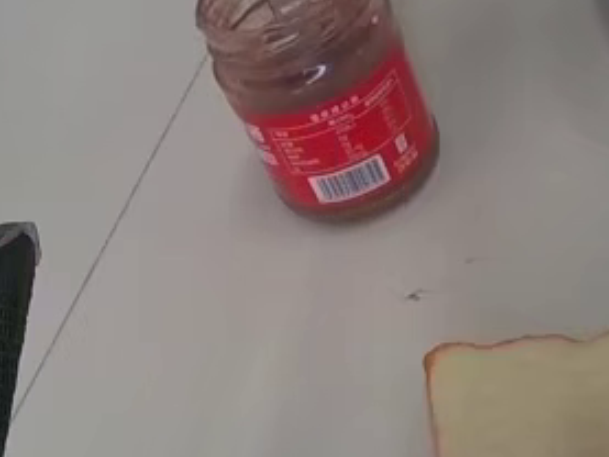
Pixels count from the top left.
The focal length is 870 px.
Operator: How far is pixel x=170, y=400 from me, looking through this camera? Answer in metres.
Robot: 0.258 metres
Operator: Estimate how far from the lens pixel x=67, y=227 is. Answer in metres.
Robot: 0.333 metres
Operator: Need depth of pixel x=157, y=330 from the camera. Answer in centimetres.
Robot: 27.9 centimetres
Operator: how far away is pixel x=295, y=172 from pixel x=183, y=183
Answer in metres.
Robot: 0.073 metres
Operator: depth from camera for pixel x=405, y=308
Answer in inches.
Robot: 9.8 inches
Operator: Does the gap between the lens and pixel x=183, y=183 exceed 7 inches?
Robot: yes
